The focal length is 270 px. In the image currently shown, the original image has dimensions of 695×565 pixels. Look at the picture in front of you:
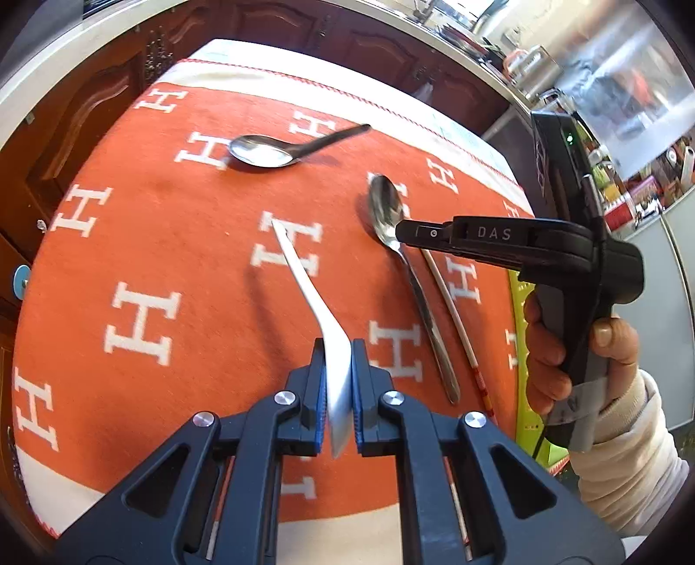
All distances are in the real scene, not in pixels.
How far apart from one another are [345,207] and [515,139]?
97.7 cm

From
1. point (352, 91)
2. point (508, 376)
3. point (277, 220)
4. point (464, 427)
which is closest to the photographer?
point (464, 427)

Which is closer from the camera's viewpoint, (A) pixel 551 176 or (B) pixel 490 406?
(A) pixel 551 176

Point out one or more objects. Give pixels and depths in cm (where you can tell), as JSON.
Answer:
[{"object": "white spoon", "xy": [304, 278]}, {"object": "cloth", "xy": [174, 244], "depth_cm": 15.3}]

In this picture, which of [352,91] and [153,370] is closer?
[153,370]

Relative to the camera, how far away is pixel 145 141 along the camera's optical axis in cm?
16.8

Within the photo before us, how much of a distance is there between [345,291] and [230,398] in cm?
10.6

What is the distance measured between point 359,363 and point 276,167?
17.5cm

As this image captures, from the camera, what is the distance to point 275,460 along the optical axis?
0.055m

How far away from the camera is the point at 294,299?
0.569 feet

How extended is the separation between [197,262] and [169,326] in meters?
0.045

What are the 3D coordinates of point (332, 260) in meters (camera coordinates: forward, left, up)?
(0.196, 0.006, 0.010)

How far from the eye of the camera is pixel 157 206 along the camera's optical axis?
6.14 inches

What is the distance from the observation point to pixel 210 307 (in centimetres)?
14.9

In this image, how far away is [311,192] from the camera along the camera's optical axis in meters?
0.215

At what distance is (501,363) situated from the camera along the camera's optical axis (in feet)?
0.755

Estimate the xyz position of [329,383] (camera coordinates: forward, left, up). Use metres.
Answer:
(0.093, 0.004, -0.040)

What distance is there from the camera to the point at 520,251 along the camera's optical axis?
0.110 meters
